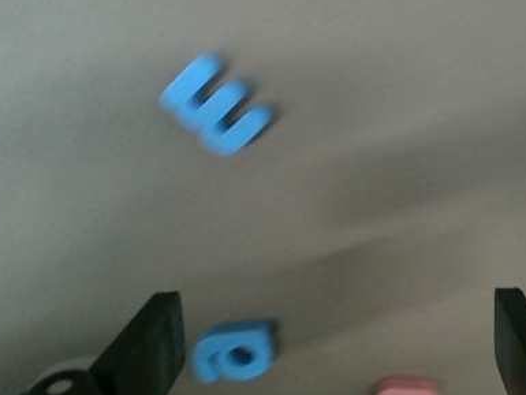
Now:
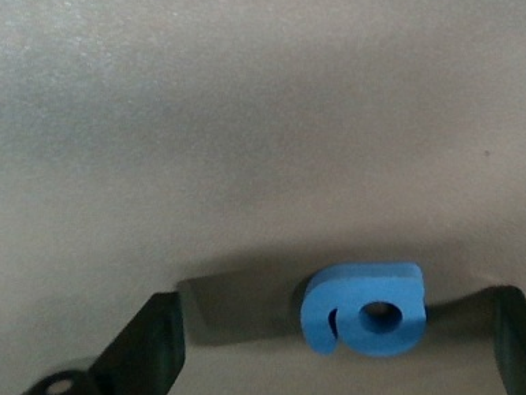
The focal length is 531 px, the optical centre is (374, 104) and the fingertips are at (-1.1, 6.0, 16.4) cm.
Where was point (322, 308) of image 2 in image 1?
[208, 352]
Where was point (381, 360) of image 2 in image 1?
[244, 382]
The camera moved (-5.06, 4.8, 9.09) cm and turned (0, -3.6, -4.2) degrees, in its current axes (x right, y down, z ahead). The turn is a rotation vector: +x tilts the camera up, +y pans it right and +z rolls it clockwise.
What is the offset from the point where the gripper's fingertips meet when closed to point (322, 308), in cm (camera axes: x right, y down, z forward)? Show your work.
In image 1: (208, 352)
Lens distortion: small
Corrected for the turn = (208, 352) rotated by (0, 3.6, 4.2) degrees = (227, 336)
Parallax in x = 227 − 322 = -95 px
Pixels from centre = 227 − 374 = -147 px
Depth = (focal length × move right − pixels from centre × move ahead) / parallax = (531 × (-5.06) − (-147) × 9.09) / (-95) = (-2686.86 − (-1336.23)) / (-95) = -1350.63 / (-95) = 14.2 cm
Right of the camera = (x − centre x) × depth / focal length = (322 − 374) × 14.2 / 531 = -1.4 cm
Down from the camera = (y − centre y) × depth / focal length = (308 − 104) × 14.2 / 531 = 5.5 cm
Offset = (right, down, depth) − fingertips = (-1.4, 5.5, 14.2) − (-1.1, 6.0, 16.4) = (-0.3, -0.5, -2.2) cm
Is that point where the fingertips would close? yes
